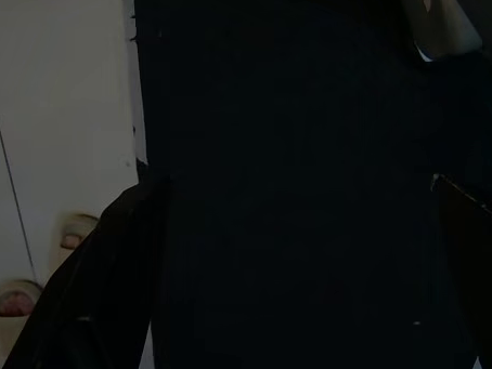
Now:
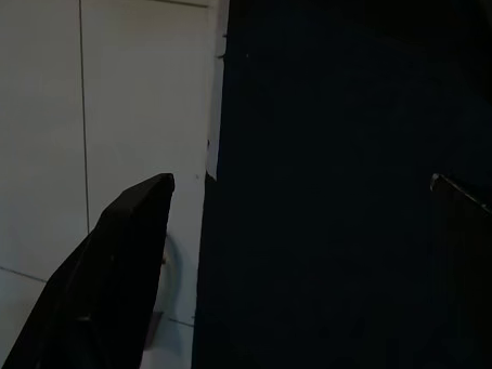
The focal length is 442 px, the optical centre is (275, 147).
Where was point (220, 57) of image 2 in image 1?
[132, 40]
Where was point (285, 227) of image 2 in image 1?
[224, 202]
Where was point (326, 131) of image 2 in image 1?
[251, 104]
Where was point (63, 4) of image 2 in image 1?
out of view
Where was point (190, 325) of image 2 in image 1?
hidden
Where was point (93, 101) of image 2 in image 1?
[3, 97]
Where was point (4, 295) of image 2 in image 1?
out of view
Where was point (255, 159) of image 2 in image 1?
[183, 139]
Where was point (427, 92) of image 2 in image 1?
[344, 55]
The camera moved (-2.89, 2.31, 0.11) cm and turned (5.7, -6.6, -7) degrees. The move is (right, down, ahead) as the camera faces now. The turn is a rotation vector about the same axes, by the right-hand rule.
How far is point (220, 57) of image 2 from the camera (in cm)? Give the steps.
Same point in image 1: (132, 40)
Lens distortion: small
Without the rotation = (132, 40) rotated by (-5.7, 6.6, 7) degrees = (199, 75)
Disparity in x = 199 - 220 = -21 px
Pixels from centre = 199 - 275 = -76 px
Depth = (focal length * move right - pixels from centre * move ahead) / disparity = (442 * (-2.89) - (-76) * 0.11) / (-21) = (-1277.38 - (-8.36)) / (-21) = -1269.02 / (-21) = 60.4 cm
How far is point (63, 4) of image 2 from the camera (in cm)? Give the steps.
Same point in image 1: out of view, so can't triangulate
Estimated depth: about 66.5 cm
